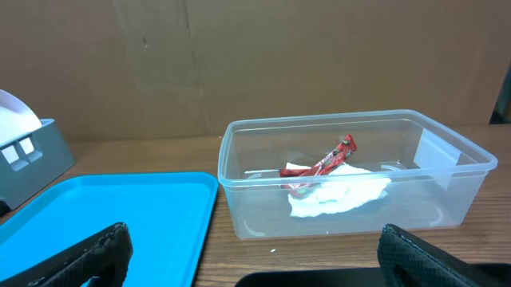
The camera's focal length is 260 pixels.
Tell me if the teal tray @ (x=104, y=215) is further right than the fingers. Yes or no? no
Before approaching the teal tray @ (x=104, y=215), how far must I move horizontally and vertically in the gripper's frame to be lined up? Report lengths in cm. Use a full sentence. The sideways and vertical offset from the gripper's axis to the teal tray @ (x=104, y=215) is 23.1 cm to the left and 19.7 cm down.
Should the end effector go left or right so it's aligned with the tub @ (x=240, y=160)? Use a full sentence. Relative to my fingers, the tub is on my left.
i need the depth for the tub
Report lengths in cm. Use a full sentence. In camera coordinates, the tub has a depth of 46.5 cm.
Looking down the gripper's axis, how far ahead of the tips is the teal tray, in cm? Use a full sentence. To be level with the teal tray, the gripper must still advance 24.1 cm.
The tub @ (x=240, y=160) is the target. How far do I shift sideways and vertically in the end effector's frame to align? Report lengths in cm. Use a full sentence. The in-plane displacement from the gripper axis to the tub @ (x=240, y=160) amounts to 2.5 cm to the left and 15.1 cm down.
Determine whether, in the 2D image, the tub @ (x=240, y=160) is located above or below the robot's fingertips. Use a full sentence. The tub @ (x=240, y=160) appears above the robot's fingertips in the 2D image.
